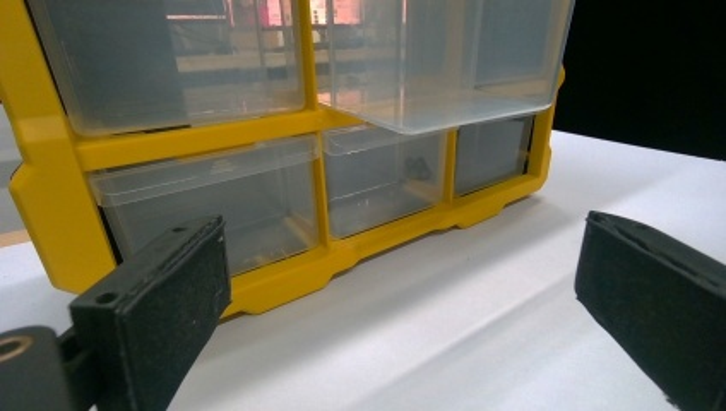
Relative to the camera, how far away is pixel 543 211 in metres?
0.358

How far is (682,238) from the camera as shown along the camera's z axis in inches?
11.95

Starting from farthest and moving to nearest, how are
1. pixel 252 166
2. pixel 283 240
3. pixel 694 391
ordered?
pixel 283 240 → pixel 252 166 → pixel 694 391

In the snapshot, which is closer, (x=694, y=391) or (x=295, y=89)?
(x=694, y=391)

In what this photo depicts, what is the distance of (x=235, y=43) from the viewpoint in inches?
7.59

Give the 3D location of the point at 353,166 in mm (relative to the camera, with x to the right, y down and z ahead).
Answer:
(-7, -27, 261)

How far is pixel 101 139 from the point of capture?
0.169 meters

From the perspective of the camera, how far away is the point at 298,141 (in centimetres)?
22.1

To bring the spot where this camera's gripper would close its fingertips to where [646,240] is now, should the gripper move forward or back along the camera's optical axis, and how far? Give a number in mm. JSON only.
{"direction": "back", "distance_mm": 38}

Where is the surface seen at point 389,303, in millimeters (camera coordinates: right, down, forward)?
(17, 65, 246)

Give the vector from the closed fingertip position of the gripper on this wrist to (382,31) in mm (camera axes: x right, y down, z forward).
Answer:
(0, -92, 67)

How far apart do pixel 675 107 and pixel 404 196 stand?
3.103 ft

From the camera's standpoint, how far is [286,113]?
0.216m

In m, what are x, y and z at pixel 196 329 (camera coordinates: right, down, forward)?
(-0.034, 0.025, 0.076)

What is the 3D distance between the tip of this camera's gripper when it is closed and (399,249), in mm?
196

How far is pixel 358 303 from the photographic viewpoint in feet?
0.811

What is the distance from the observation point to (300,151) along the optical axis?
0.727 ft

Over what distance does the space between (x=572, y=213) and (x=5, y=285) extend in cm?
47.4

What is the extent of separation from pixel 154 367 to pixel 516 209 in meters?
0.354

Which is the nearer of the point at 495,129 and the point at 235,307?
the point at 235,307

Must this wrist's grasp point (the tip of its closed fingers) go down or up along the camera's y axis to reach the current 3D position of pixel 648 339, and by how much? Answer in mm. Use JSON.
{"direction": "down", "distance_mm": 19}

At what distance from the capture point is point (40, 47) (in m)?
0.148

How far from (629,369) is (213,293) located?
0.216 meters

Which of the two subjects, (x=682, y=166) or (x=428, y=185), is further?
(x=682, y=166)

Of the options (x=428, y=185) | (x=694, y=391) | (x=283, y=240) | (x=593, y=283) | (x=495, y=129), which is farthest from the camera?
(x=495, y=129)

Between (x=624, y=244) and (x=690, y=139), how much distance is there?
42.61 inches

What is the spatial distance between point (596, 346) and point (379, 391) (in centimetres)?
12.5
